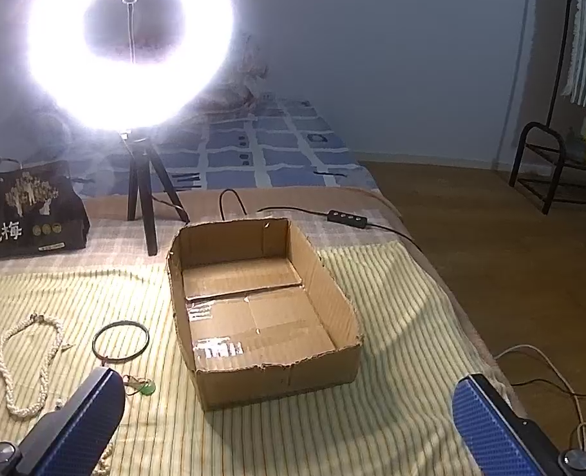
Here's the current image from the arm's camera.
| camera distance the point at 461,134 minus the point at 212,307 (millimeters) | 1507 |
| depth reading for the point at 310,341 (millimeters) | 434 |
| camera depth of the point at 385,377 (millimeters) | 406 |
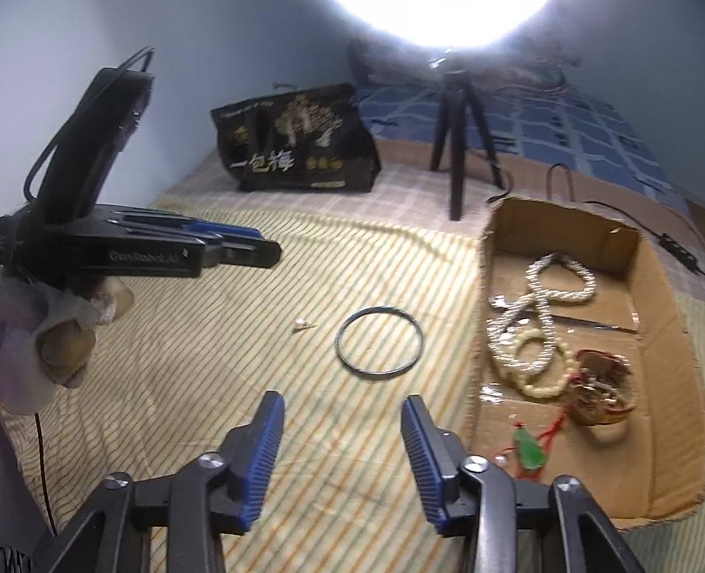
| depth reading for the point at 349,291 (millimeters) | 303 |
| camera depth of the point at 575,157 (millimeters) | 504 |
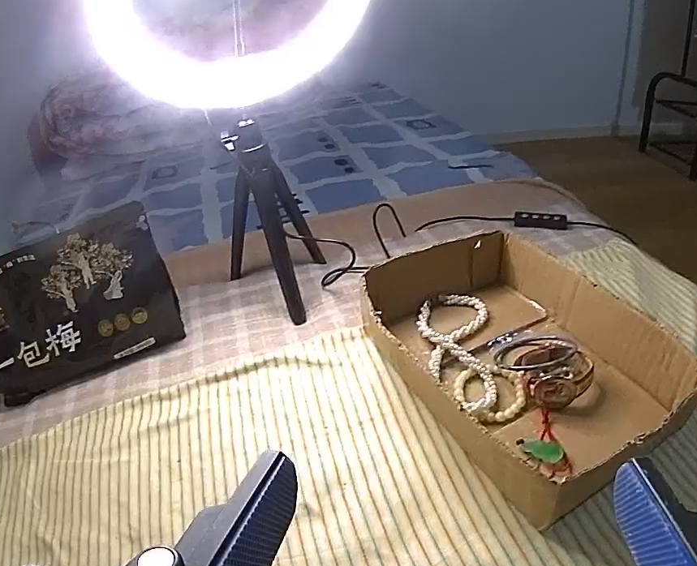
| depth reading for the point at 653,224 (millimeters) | 1293 |
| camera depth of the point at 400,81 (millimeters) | 1725 |
